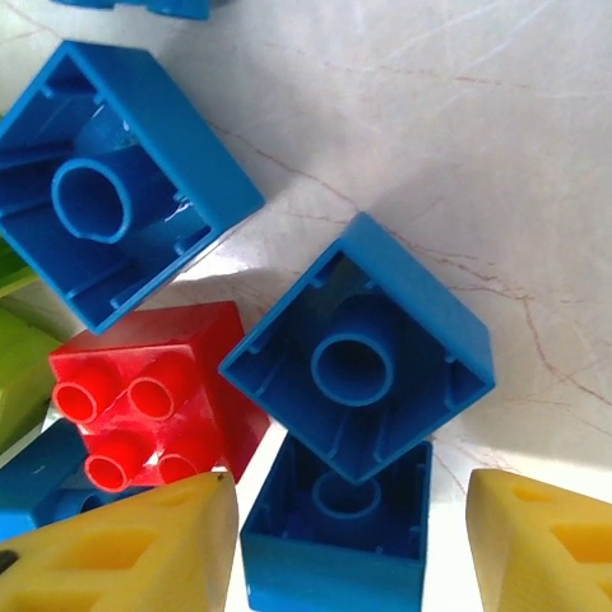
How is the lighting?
Bright, with some glare

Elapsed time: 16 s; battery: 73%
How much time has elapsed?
16 seconds have elapsed.

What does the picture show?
Blue, red and green toy building blocks lie on a pale, scratched surface between two yellow gripper fingers.

Give the distance from the end effector fingertips to the blue lego at [330, 561]. [cm]
1.2 cm.

